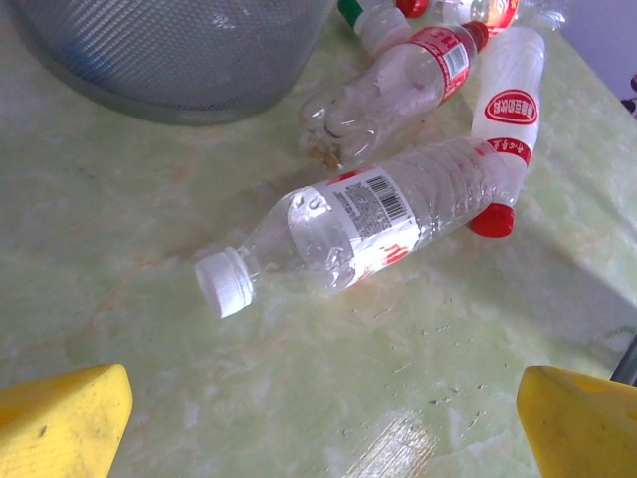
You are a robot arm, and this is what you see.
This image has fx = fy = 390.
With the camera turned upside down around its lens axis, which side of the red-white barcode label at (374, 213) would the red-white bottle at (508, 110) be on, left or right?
left
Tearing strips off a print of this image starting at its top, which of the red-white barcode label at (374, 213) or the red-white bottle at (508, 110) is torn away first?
the red-white bottle
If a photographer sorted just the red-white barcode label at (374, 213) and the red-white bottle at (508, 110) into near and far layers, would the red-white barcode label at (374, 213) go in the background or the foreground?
the foreground
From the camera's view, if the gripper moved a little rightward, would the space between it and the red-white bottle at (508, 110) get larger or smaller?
smaller
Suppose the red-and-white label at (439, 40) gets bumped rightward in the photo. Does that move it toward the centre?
no
